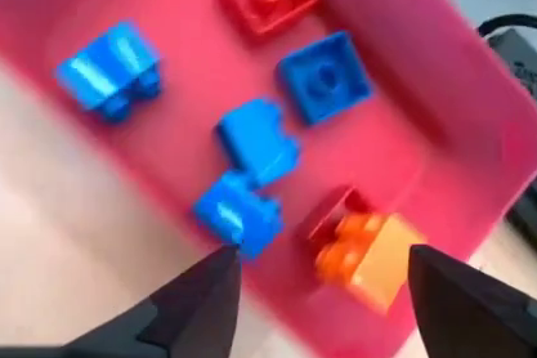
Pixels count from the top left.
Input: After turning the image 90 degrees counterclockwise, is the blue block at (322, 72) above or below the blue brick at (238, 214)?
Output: above
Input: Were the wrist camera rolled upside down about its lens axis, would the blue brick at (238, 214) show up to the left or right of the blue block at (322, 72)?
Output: right
